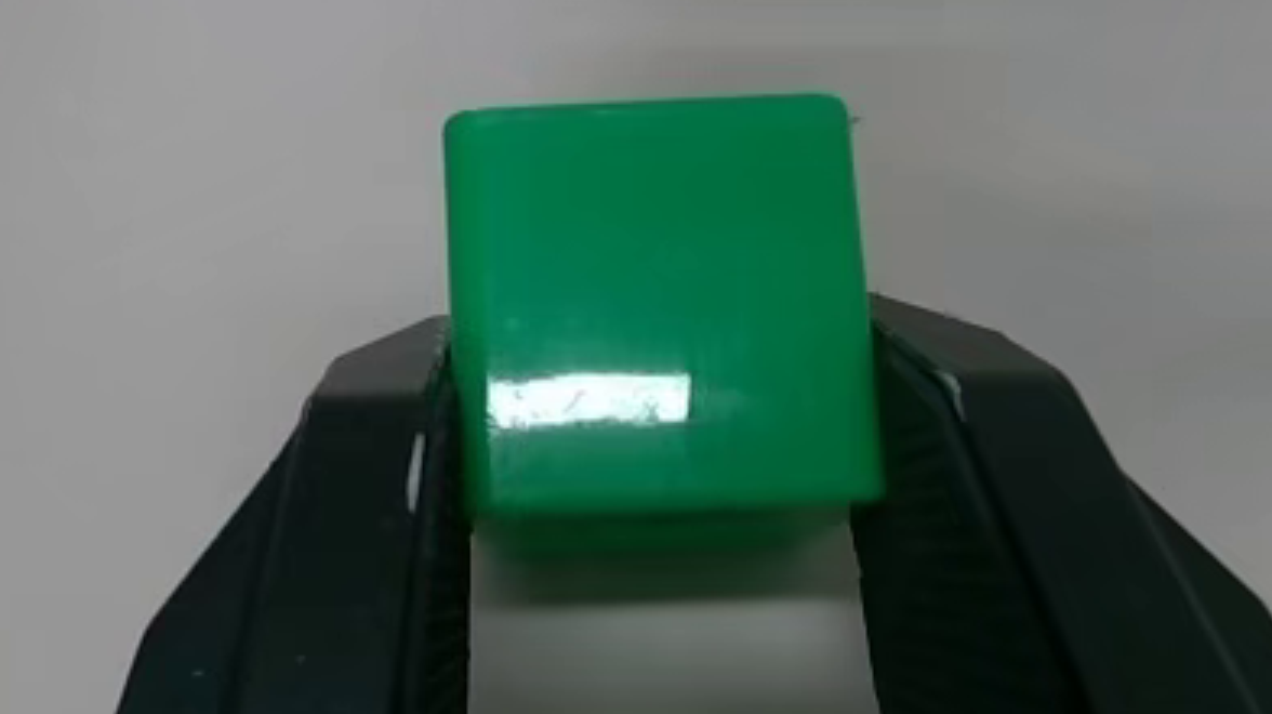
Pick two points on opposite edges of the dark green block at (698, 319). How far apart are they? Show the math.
Real size ≈ 2.8 cm
Opposite edges: (453, 337), (868, 308)
Size in the image = √((868 - 453)² + (337 - 308)²) = 416 px
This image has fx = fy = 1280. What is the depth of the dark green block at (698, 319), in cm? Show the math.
Distance from the camera = focal length · real size / size in the image = 1280 · 2.8 / 416 = 8.6 cm
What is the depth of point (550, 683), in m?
0.096
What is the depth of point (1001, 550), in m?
0.067
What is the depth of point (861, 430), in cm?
8.1
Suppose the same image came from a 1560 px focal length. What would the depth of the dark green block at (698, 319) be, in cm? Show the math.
Distance from the camera = focal length · real size / size in the image = 1560 · 2.8 / 416 = 10.5 cm
